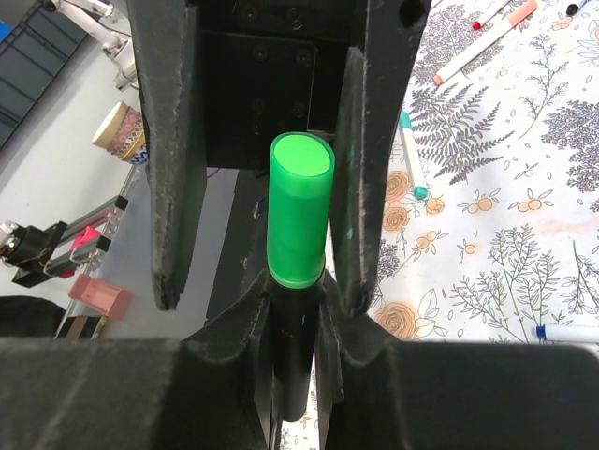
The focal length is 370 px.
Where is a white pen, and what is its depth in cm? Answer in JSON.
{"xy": [566, 333], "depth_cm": 22.6}
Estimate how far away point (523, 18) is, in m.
0.387
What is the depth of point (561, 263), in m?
0.254
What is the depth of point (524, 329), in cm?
24.8
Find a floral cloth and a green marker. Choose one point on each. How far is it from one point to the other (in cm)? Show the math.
Floral cloth: at (491, 260), depth ≈ 28.4 cm
Green marker: at (302, 159), depth ≈ 8.3 cm
Gap in the image plane ≈ 15.4 cm
Depth gap = 28.4 − 8.3 = 20.1 cm
Distance = √(gap in the image plane² + depth gap²) = √(15.4² + 20.1²) = 25.3 cm
